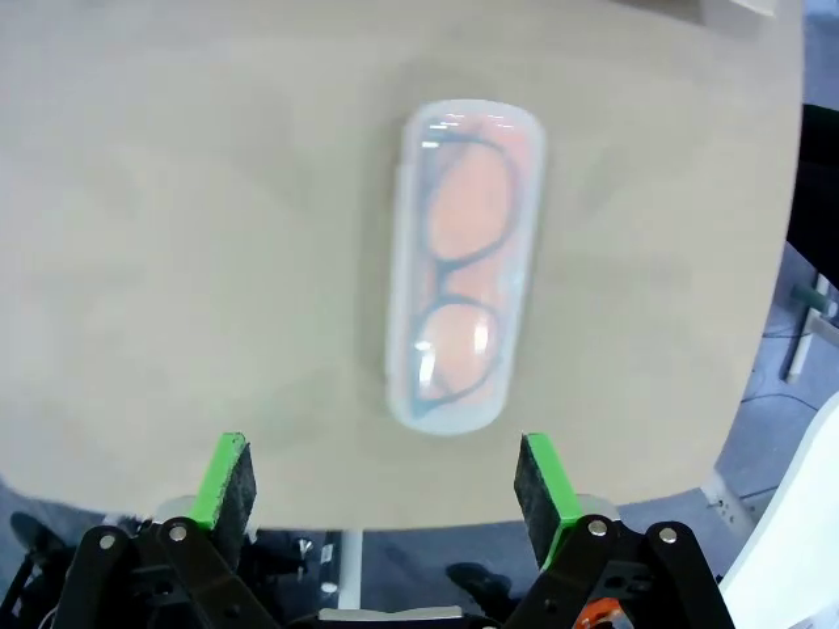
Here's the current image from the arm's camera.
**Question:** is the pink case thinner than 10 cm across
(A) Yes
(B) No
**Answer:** (A)

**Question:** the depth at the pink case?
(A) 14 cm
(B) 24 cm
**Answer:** (B)

